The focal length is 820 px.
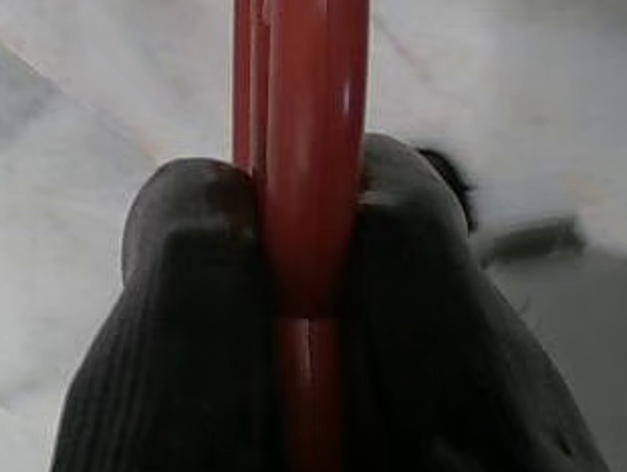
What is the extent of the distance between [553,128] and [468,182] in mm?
75

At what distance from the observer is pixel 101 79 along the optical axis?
626 millimetres

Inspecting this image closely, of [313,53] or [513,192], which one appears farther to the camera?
[513,192]

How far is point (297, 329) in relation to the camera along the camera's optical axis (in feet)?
0.24

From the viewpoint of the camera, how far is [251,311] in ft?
0.22

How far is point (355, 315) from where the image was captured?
6.9 cm

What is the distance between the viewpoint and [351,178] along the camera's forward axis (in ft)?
0.24

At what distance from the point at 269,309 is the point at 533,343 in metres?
0.02

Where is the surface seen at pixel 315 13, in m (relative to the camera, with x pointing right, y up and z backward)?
(0.000, 0.019, -0.067)

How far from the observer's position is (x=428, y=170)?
85 mm

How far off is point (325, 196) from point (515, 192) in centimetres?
59.0

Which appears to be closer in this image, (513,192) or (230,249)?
(230,249)

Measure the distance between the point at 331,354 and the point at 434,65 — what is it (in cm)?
57.3

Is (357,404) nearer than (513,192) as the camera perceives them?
Yes

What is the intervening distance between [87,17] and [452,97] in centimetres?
29.2

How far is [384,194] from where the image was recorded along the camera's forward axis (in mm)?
77

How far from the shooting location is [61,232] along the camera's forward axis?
0.66 meters

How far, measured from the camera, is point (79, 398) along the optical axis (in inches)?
2.41

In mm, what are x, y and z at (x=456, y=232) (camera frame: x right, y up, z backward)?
(13, 0, -75)

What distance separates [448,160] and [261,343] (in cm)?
58.3

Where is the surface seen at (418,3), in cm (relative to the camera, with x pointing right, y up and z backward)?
(7.9, 17.7, -61.1)
